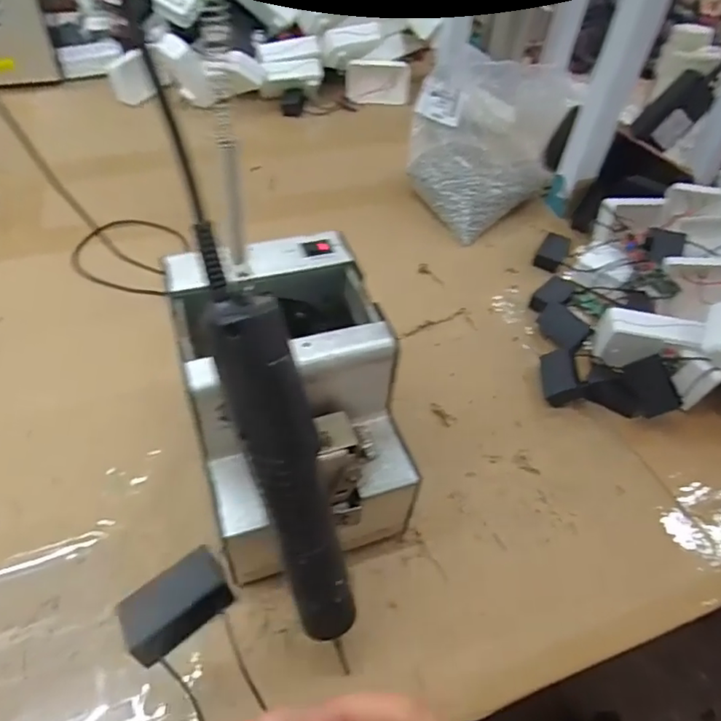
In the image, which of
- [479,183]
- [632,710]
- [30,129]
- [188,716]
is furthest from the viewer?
[632,710]

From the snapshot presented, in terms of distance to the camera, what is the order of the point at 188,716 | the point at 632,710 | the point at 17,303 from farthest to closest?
1. the point at 632,710
2. the point at 17,303
3. the point at 188,716

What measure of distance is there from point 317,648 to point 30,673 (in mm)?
171

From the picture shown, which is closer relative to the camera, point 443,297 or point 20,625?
point 20,625

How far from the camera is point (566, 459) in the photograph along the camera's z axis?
1.518 ft

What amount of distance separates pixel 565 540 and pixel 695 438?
17.1cm

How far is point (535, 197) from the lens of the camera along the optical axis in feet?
2.293

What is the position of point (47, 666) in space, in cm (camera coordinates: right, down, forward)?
(-18.9, 18.5, 34.3)

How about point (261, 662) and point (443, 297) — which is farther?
point (443, 297)

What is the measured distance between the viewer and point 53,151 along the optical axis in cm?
70.8

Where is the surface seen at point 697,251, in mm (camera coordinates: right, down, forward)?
(323, -105, 545)

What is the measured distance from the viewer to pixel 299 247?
39.3 centimetres

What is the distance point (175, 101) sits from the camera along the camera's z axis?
0.794m

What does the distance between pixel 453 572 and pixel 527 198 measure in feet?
1.551

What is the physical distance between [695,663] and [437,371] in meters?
0.892

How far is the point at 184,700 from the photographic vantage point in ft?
1.091

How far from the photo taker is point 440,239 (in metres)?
0.645

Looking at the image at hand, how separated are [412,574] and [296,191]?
0.470m

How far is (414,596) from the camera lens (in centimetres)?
38.3

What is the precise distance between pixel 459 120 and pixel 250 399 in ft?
1.683

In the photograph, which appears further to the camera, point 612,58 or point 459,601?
point 612,58

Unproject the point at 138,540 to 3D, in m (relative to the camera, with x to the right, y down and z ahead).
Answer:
(-0.157, 0.127, 0.401)

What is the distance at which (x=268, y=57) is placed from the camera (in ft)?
2.660
